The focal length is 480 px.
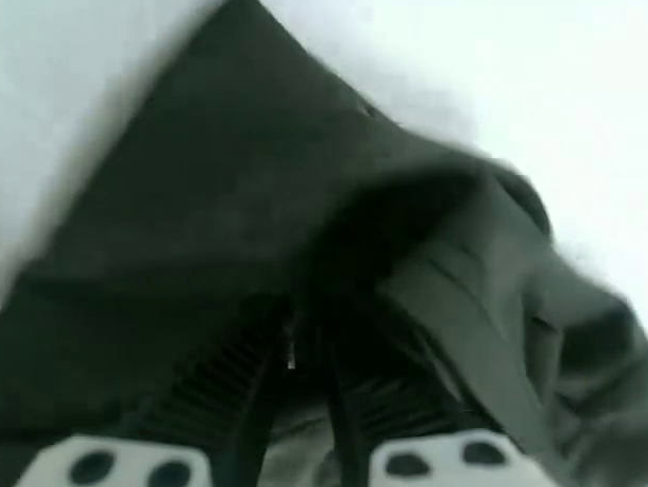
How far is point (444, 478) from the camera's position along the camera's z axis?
0.235 ft

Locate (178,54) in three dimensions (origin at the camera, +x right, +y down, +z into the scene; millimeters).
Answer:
(-40, -52, 131)

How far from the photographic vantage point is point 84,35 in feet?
0.423

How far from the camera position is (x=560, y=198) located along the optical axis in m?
0.149

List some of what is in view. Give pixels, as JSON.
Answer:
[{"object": "dark shirt", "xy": [197, 231]}]

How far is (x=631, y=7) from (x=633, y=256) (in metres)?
0.075

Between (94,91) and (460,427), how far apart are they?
0.125m

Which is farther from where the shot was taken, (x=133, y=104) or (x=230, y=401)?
(x=133, y=104)

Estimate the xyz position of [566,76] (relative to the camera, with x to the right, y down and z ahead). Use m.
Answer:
(0.071, -0.049, 0.142)

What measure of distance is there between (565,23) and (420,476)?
0.131 metres

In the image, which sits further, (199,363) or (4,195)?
(4,195)

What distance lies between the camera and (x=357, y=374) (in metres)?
0.097

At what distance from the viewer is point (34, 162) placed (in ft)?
0.447

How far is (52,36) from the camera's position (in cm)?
12.9

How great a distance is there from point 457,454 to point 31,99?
138mm

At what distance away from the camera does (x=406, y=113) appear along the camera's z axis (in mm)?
140

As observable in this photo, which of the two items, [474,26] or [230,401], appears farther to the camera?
[474,26]

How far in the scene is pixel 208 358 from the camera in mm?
100
